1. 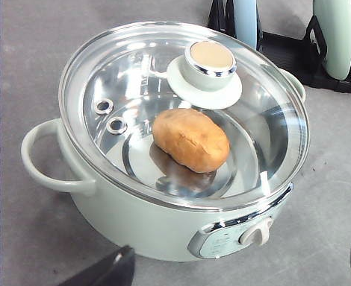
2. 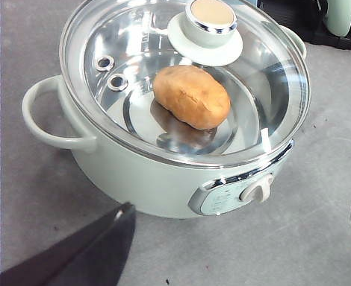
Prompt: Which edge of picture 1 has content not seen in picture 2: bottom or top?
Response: Top.

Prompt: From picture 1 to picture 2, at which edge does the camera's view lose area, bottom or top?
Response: Top.

